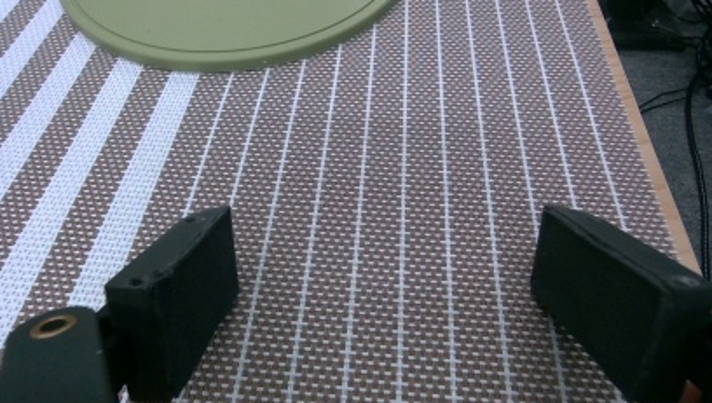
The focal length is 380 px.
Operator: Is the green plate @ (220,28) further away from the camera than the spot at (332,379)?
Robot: Yes.
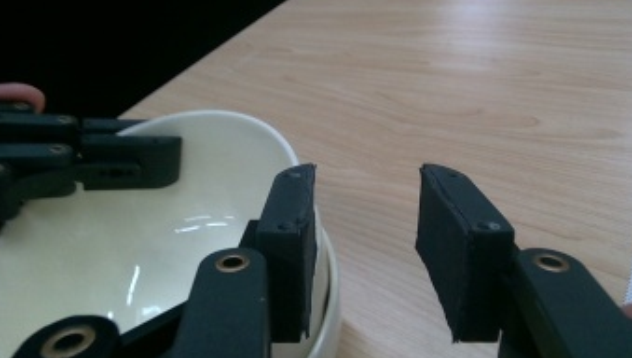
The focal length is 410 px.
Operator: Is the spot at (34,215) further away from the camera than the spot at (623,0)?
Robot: No.
